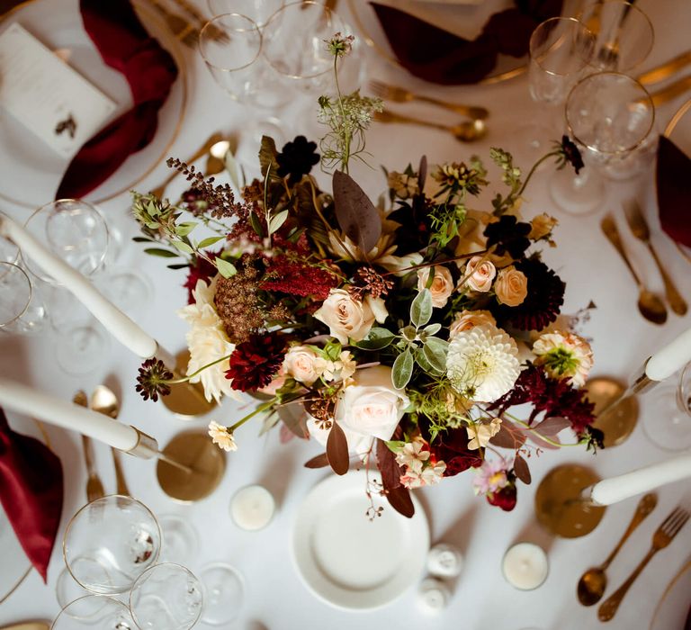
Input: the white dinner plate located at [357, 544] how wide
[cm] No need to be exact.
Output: I'd put it at 15 cm.
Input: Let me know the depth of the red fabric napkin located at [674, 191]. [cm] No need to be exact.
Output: The depth is 107 cm.
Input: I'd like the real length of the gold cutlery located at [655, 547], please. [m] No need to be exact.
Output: My estimate is 0.15 m.
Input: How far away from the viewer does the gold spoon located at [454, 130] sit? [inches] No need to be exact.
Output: The camera is 44 in from the gold spoon located at [454, 130].
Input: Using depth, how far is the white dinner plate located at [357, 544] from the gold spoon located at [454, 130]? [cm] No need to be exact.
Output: About 50 cm apart.
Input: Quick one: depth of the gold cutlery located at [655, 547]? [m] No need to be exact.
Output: The gold cutlery located at [655, 547] sits about 1.02 m away.
